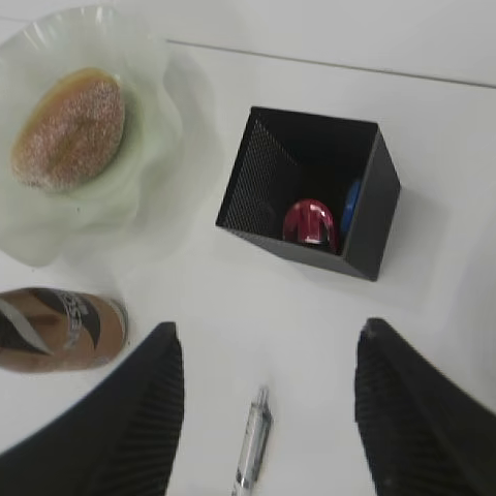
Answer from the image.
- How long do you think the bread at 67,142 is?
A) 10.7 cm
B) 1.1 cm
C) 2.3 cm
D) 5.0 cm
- A
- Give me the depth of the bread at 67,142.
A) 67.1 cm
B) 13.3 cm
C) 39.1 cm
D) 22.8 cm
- C
